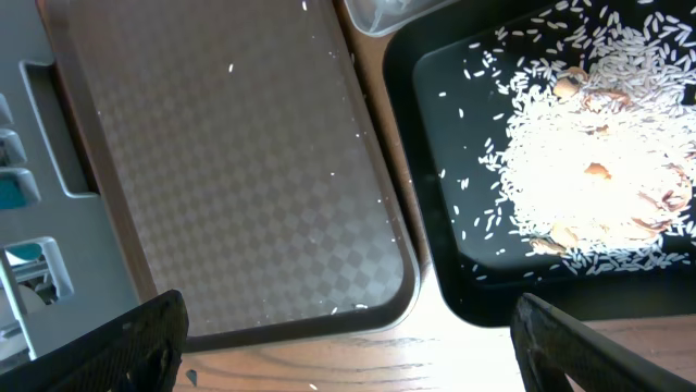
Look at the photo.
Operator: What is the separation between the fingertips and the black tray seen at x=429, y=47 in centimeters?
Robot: Approx. 19.6 centimeters
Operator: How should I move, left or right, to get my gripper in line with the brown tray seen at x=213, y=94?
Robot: Left
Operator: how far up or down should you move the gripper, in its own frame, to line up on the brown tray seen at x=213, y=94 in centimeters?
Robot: Up by 2.3 centimeters
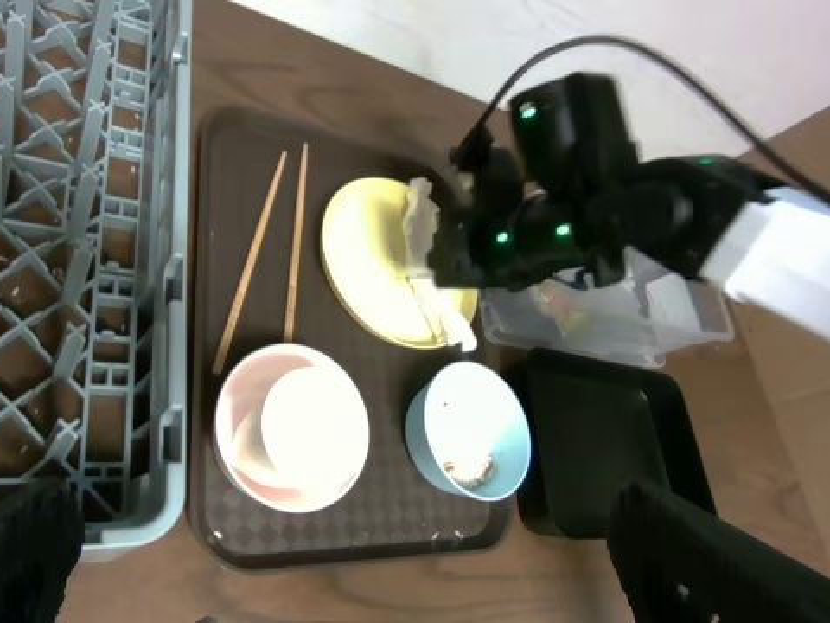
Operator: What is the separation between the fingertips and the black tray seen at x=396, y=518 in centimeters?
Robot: Approx. 39.8 centimeters
